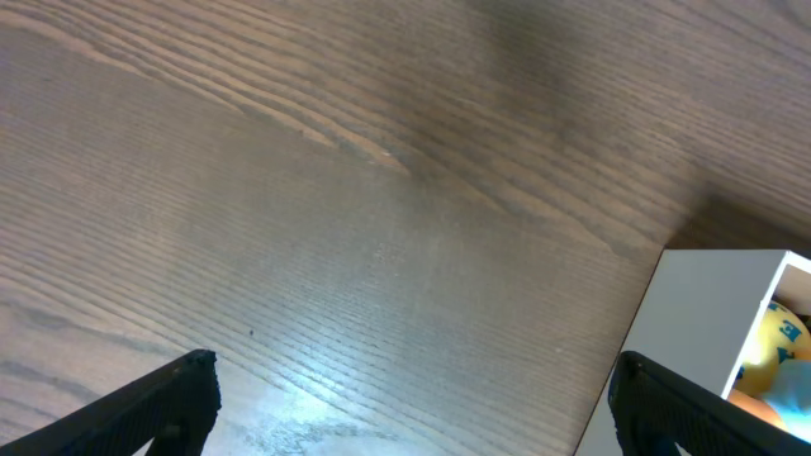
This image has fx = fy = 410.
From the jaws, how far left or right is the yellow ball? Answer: 22.6 cm to the right
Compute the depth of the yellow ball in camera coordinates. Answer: 24.7 cm
